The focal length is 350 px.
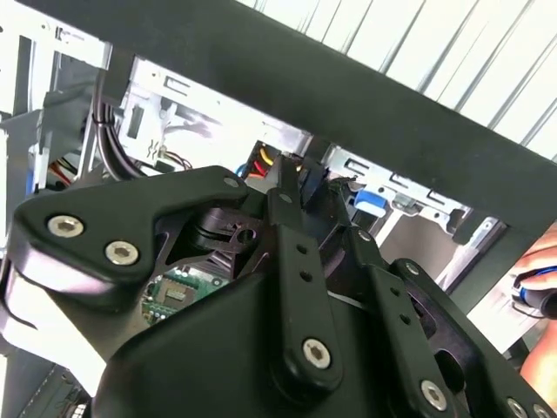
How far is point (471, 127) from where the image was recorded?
15.2 centimetres

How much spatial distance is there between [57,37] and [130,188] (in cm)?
10.5

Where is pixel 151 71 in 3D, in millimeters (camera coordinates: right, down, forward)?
(-55, -59, 150)

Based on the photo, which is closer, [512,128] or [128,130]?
[128,130]

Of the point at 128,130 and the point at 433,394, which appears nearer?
the point at 433,394

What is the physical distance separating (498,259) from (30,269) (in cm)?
20.4

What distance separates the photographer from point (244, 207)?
111 mm

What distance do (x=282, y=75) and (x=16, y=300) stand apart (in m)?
0.12

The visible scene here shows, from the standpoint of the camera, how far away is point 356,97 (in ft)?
0.49

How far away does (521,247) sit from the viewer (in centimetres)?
17.9

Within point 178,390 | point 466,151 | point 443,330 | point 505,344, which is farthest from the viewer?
point 505,344

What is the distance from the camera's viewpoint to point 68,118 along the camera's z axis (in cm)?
28.1

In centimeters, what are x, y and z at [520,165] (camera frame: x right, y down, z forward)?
(11.4, -2.0, 15.9)

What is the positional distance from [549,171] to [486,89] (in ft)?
0.61

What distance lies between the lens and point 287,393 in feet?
0.20

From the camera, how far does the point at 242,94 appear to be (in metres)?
0.15

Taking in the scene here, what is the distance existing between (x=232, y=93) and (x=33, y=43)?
0.09 m

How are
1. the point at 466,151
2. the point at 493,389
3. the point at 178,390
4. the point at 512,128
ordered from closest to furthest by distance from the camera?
the point at 178,390 → the point at 493,389 → the point at 466,151 → the point at 512,128

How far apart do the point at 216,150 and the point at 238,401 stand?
11.93 inches

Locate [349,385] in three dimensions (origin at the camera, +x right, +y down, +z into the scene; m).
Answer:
(0.014, 0.036, 0.068)

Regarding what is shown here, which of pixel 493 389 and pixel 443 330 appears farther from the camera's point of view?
pixel 443 330

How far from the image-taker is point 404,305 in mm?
90

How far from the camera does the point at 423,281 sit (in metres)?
0.12
